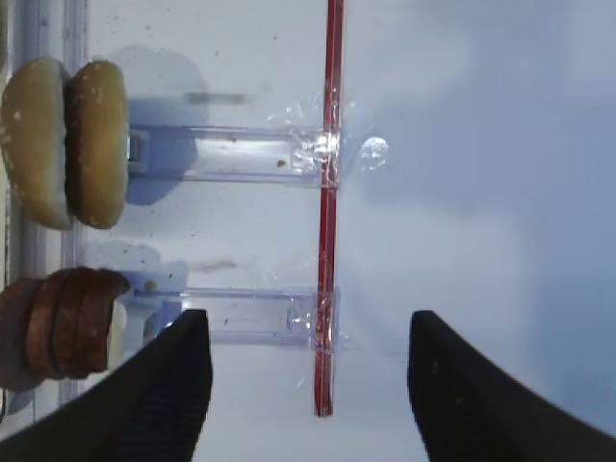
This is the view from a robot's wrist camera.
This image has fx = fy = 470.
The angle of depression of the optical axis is 87 degrees.
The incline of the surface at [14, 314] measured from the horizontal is 46 degrees.
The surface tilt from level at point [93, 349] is 23 degrees.
